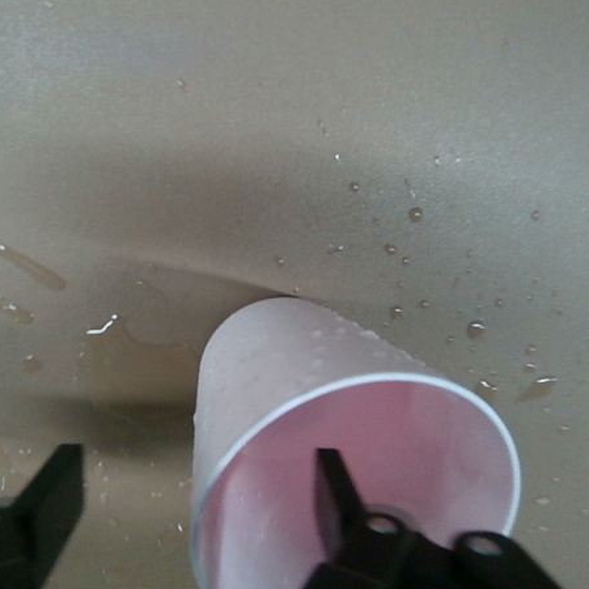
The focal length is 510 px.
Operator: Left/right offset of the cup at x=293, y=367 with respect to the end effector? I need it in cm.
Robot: right by 2.5 centimetres
